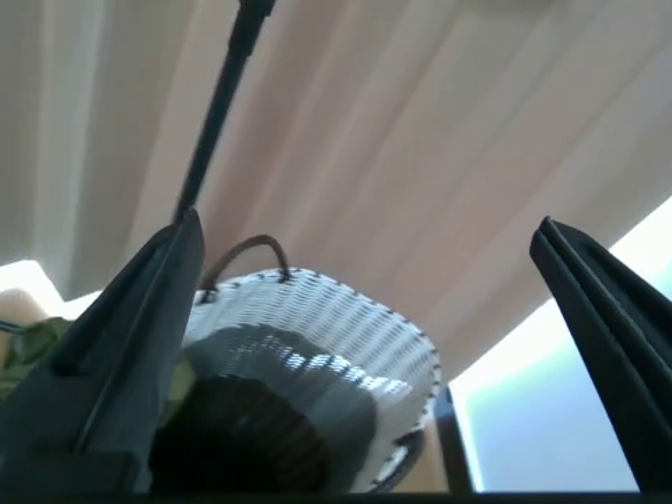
viewer distance to pixel (546, 384) (m):
0.936
closer: pixel (158, 87) or pixel (314, 391):
pixel (158, 87)
closest to lens, pixel (482, 375) or pixel (38, 272):
pixel (38, 272)
point-to-point distance pixel (557, 436)–pixel (546, 384) (m):
0.101
